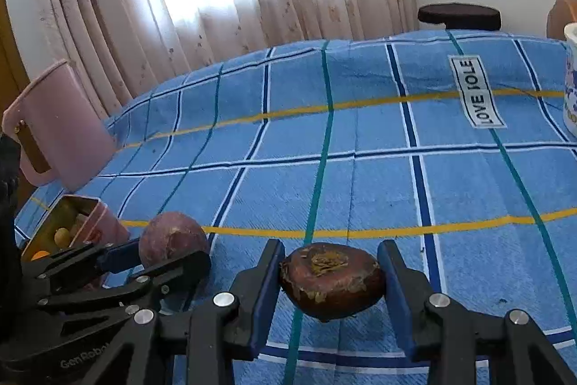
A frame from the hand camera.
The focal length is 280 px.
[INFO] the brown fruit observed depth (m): 0.095
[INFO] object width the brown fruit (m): 0.038
